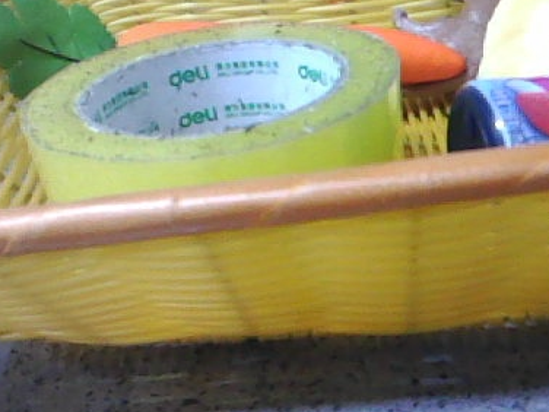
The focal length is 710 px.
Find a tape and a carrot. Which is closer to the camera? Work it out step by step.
Tape: at (247, 101), depth ≈ 25.6 cm
Carrot: at (430, 62), depth ≈ 29.6 cm
Compare the depths: 25.6 < 29.6
Closer: tape
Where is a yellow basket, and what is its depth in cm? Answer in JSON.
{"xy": [422, 241], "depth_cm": 14.6}
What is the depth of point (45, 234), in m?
0.14
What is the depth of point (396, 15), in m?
0.32
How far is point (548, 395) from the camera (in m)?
0.18
